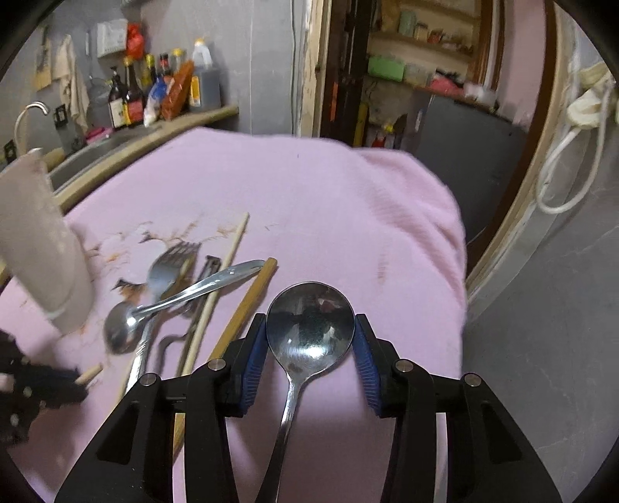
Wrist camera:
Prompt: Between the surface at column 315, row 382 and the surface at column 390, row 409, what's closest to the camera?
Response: The surface at column 390, row 409.

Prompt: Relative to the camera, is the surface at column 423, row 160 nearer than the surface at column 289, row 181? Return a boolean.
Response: False

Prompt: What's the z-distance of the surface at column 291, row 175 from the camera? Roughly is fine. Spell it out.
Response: Twenty-six centimetres.

